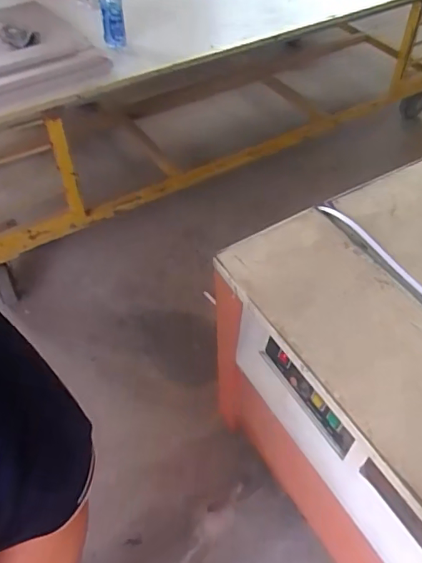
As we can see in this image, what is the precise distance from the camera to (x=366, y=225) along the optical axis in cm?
98.6

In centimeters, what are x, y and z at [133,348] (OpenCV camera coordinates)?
(-24.0, 21.1, 158.4)

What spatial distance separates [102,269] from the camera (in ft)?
5.811

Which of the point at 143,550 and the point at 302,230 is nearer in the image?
the point at 302,230

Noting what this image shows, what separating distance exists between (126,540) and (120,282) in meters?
0.820

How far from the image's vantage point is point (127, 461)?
141.9 cm

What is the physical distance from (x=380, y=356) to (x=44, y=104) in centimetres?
100.2

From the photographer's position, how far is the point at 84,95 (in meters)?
1.289

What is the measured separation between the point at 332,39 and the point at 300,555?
238.4cm

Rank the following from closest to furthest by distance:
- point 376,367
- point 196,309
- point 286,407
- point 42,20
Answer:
point 376,367 → point 286,407 → point 42,20 → point 196,309

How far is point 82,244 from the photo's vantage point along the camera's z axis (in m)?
1.754

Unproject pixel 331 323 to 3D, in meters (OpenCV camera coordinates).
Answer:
(0.209, 0.072, 0.857)

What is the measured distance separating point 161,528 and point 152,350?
1.646ft

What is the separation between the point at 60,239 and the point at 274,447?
38.62 inches

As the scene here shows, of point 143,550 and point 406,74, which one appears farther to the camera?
point 406,74

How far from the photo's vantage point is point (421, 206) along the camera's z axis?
0.999 metres

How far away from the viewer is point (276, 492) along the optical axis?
1.324 meters

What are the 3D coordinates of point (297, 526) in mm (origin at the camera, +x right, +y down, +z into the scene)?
(217, 615, 1252)

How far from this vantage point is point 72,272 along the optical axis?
1.732 meters

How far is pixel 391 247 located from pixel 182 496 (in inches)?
33.88

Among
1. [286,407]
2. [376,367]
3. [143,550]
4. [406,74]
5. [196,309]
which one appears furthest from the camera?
[406,74]

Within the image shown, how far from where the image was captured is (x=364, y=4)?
1.778 m

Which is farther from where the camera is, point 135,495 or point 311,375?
point 135,495
